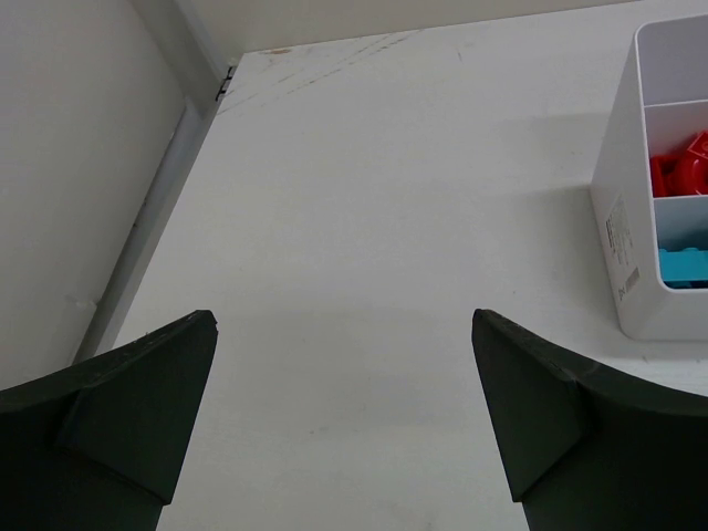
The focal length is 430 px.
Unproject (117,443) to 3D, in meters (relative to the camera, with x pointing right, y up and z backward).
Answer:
(-0.051, -0.037, -0.092)

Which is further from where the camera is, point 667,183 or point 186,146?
point 186,146

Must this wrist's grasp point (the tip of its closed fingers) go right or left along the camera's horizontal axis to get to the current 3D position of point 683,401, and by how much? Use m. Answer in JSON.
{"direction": "right", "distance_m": 0.058}

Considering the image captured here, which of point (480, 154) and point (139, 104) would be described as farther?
point (139, 104)

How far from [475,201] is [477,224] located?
0.024m

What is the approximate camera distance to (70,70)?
0.448 m

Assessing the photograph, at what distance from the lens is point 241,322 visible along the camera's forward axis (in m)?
0.364

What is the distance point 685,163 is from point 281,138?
1.203ft

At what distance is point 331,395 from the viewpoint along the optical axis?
0.314 meters

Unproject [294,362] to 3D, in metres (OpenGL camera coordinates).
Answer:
(-0.048, -0.070, -0.334)

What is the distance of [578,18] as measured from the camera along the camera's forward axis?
0.474 m

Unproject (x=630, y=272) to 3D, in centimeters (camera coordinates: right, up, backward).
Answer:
(17.3, -0.1, -27.2)

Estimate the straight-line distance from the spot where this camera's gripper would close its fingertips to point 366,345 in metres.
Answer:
0.184

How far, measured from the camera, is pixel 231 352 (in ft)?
1.152

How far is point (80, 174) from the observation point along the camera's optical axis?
461 mm

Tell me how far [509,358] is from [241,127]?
0.470m

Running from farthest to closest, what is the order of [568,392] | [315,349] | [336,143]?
[336,143], [315,349], [568,392]

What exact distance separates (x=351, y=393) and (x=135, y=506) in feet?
0.723

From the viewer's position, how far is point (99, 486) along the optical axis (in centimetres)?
8.6

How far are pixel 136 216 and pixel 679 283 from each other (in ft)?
1.856

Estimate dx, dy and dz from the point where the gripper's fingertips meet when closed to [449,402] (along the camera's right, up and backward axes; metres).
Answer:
(0.069, -0.072, -0.144)

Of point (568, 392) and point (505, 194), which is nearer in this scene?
point (568, 392)

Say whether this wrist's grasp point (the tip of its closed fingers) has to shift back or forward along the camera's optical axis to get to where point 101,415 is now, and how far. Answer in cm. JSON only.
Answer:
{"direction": "back", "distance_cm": 6.3}

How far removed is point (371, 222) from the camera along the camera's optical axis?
0.389 meters

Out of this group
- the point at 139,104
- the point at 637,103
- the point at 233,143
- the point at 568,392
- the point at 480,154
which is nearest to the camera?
the point at 568,392

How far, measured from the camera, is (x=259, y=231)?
413mm

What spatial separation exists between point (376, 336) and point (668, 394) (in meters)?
0.260
